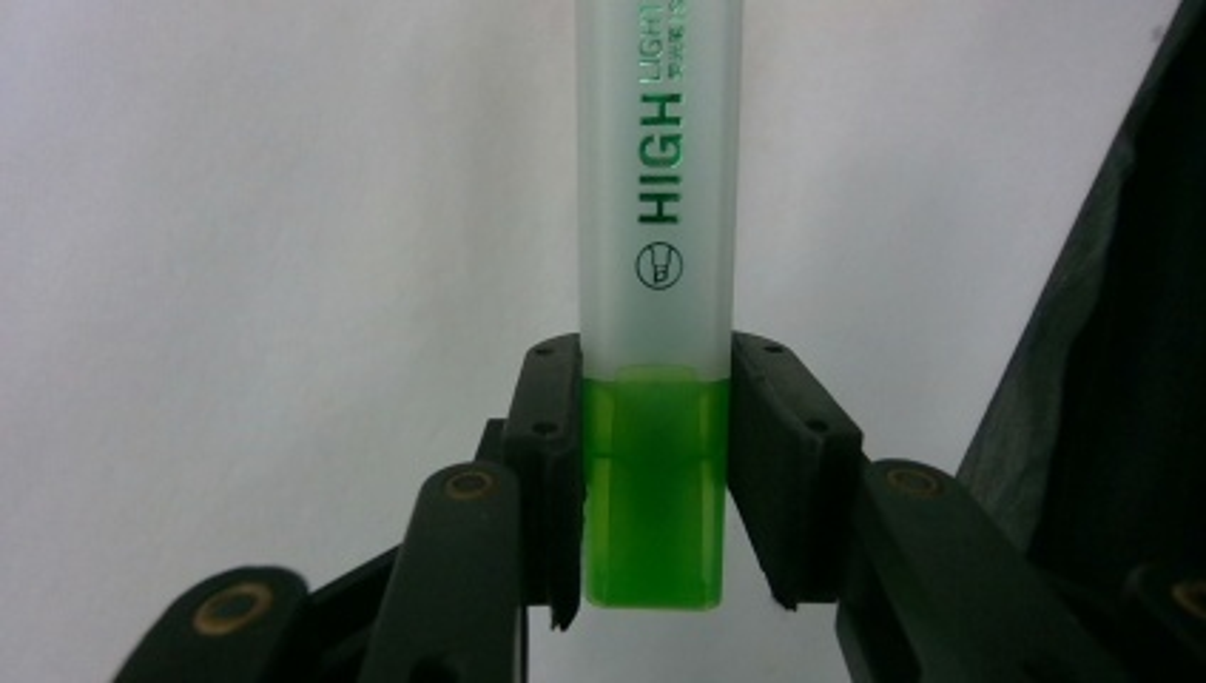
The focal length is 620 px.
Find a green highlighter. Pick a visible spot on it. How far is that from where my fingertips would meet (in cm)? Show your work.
Where the fingertips would meet: at (655, 382), depth ≈ 11.4 cm
Green highlighter: at (658, 46), depth ≈ 7.6 cm
Ahead = object depth - fingertip depth = 7.6 - 11.4 = -3.8 cm
Right of the fingertips ≈ -0.3 cm
Down from the fingertips ≈ -4.4 cm
Distance = √(ahead² + right² + down²) = √((-3.8)² + (-0.3)² + (-4.4)²) = 5.8 cm
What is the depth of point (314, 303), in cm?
14.2
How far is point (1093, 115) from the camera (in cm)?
15.7
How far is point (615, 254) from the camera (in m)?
0.081
